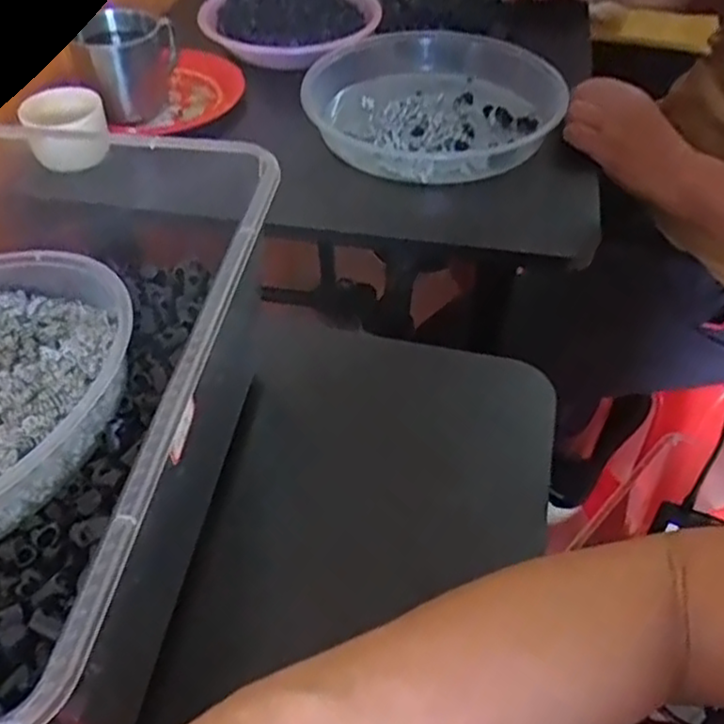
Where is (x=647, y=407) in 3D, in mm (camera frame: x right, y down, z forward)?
(380, 61, 971)

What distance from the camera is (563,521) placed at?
116.1cm

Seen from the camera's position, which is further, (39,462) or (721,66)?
(721,66)

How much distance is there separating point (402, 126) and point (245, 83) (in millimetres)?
177

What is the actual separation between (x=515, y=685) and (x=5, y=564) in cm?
21.0

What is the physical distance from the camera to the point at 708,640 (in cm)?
29.7

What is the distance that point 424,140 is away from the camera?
0.65m

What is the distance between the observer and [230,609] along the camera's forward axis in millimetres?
411

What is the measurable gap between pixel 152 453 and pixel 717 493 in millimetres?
1226

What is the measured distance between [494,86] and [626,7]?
1.755 feet

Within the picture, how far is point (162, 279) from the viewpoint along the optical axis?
0.41m

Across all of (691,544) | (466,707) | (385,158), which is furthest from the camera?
(385,158)

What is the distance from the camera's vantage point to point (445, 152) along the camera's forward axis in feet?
2.06

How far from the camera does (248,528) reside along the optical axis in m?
0.43

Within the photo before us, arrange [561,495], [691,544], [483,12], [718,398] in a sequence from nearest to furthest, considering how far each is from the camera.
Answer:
[691,544]
[483,12]
[718,398]
[561,495]

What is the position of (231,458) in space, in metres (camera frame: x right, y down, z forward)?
(-0.077, 0.057, 0.428)

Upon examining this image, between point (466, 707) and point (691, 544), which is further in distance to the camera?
point (691, 544)

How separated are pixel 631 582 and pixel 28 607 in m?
0.24

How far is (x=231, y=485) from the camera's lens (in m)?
0.43

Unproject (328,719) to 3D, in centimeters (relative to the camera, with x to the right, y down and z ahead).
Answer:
(-1.1, 12.3, 25.1)

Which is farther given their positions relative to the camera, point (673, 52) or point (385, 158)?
point (673, 52)

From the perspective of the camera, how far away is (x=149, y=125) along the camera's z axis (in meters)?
0.69

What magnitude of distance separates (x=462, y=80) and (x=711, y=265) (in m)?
0.31
